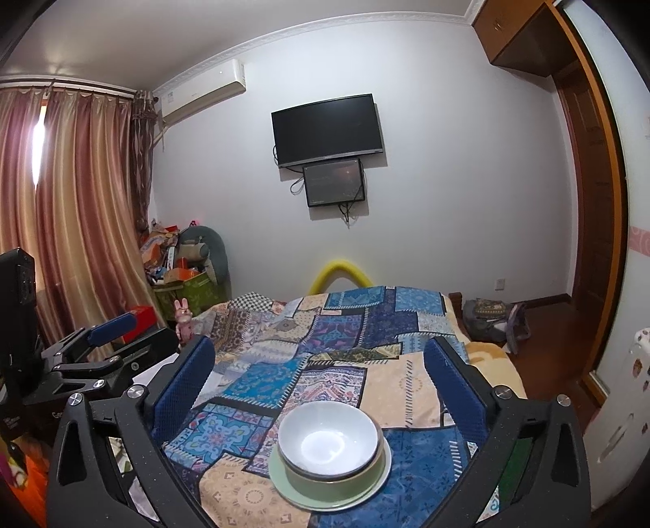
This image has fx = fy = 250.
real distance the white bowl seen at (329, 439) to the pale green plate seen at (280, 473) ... 10 centimetres
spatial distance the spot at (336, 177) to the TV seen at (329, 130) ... 33 centimetres
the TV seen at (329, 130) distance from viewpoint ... 150 centimetres
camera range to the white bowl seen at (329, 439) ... 34 centimetres
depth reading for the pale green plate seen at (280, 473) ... 30 centimetres
